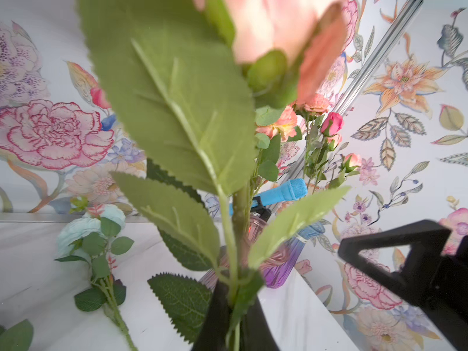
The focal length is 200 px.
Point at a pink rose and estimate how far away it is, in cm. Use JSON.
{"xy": [53, 135], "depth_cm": 34.6}
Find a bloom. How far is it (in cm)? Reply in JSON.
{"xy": [14, 62], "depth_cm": 27.8}
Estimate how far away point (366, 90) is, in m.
0.743
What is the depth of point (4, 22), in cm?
25.5
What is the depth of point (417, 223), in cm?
15.6
